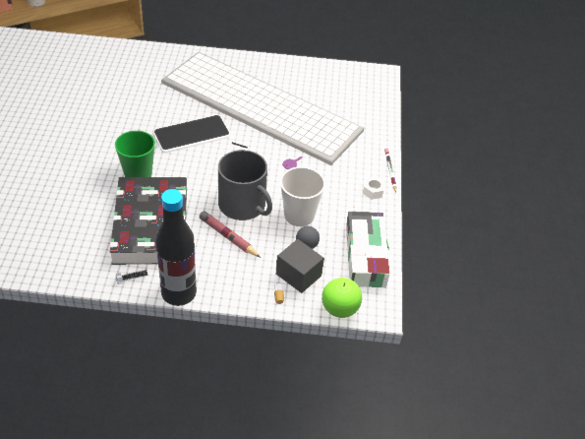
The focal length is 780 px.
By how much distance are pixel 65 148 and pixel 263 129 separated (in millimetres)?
398

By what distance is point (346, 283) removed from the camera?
1.280m

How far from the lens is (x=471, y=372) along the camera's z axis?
2.218 meters

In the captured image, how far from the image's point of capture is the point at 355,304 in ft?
4.178

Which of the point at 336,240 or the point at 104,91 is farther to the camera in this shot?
the point at 104,91

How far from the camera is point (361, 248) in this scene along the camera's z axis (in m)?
1.363

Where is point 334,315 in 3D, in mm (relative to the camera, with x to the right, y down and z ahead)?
(69, 157, 1285)

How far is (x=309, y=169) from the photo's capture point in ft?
4.667

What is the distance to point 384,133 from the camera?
5.360ft

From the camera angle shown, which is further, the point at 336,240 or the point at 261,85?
the point at 261,85

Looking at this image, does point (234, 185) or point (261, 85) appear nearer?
point (234, 185)

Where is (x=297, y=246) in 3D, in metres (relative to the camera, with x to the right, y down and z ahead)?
(0.008, 0.046, 1.340)

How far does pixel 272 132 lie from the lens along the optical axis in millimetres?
1594

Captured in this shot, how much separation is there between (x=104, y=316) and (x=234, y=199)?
3.342ft

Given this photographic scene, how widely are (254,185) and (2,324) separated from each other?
1.191 metres

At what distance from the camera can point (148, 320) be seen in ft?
7.432

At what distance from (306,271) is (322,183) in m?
0.183
